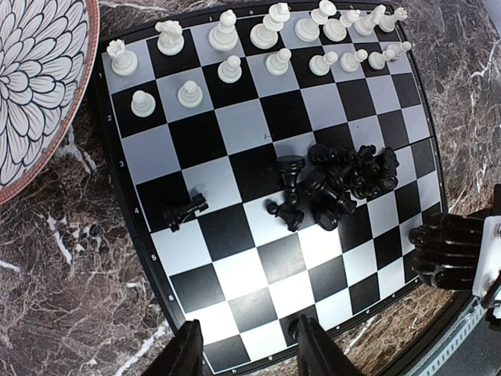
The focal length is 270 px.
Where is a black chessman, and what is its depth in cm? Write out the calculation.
Pixel: (174, 215)
Edge pixels: (166, 221), (206, 203)
Span in the image = sqrt((206 - 166)**2 + (221 - 203)**2) = 44 px
Physical span ~ 2.7 cm
Distance = focal length * physical span / span in the image = 270 * 2.7 / 44 = 16.6 cm
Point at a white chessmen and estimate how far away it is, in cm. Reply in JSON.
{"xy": [124, 60], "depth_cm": 14.5}
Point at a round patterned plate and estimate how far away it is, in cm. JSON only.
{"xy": [49, 37], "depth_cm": 14.7}
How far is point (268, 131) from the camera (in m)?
0.178
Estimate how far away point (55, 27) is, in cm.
14.6
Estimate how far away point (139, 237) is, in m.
0.166
